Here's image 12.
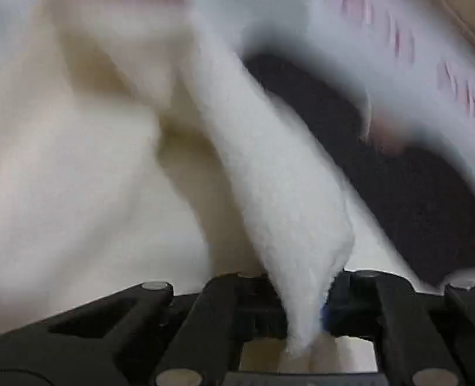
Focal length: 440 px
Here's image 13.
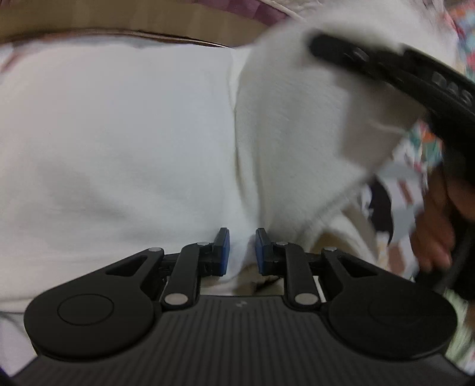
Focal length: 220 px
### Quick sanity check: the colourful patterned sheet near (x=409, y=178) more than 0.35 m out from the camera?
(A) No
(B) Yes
B

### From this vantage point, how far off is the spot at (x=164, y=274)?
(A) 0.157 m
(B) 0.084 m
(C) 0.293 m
B

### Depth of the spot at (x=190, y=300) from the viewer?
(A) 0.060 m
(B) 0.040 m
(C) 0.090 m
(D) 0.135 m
A

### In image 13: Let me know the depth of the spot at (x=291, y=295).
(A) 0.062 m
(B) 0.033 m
A

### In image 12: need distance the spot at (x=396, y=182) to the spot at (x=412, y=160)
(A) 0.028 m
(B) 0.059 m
A

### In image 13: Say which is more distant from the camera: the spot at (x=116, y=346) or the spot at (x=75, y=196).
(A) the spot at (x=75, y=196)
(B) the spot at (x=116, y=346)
A

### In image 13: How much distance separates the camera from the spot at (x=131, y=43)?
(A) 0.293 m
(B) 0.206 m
A

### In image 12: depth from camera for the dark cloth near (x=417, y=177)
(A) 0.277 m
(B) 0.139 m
A

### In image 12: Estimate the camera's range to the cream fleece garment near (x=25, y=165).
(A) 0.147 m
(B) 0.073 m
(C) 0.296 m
A

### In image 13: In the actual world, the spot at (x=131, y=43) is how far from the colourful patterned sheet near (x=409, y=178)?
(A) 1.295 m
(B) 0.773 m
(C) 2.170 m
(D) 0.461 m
B

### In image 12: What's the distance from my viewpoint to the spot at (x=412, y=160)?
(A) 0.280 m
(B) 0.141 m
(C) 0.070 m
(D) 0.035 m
A

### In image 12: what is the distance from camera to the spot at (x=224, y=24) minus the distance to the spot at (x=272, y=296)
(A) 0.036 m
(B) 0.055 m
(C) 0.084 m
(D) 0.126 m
D

